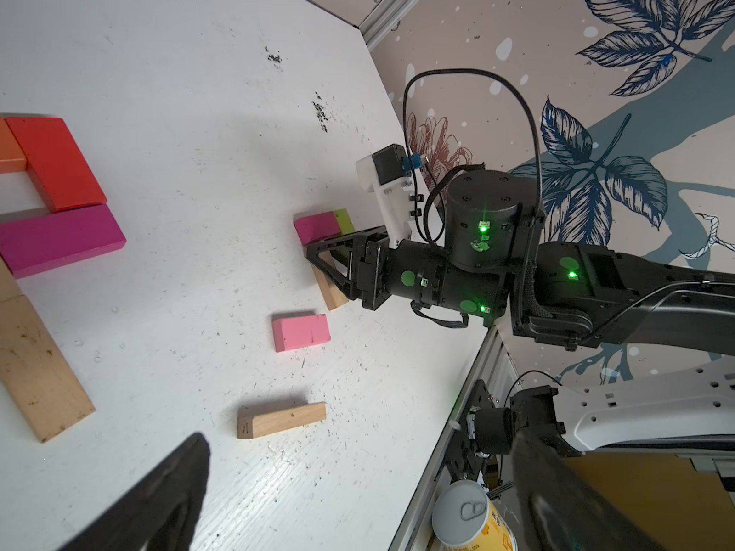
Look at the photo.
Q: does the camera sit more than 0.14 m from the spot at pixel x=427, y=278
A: yes
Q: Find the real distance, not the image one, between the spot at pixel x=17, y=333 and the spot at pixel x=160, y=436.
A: about 0.101 m
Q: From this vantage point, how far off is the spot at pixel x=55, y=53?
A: about 0.228 m
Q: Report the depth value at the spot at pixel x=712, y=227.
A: about 0.508 m
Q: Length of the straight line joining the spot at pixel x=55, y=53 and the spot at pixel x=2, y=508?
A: about 0.288 m
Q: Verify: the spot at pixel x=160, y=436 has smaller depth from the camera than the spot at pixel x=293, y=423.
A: yes
